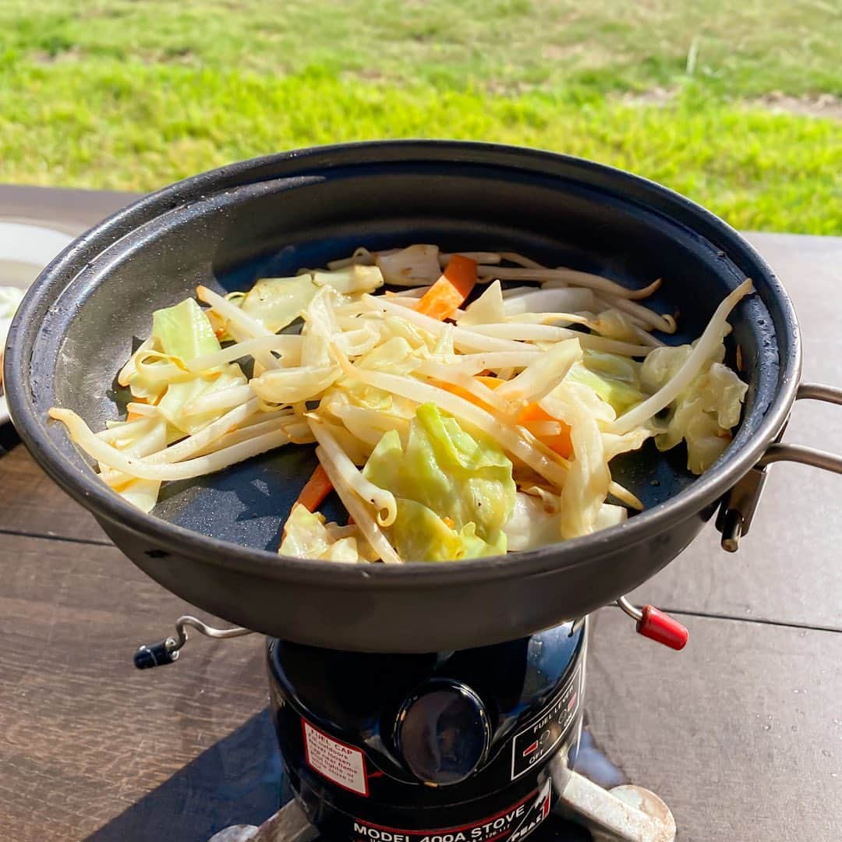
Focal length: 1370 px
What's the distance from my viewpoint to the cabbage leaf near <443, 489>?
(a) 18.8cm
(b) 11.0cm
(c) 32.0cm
c
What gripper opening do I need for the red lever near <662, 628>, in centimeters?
0.7cm.
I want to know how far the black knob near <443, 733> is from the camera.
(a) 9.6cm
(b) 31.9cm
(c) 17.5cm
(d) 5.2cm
b
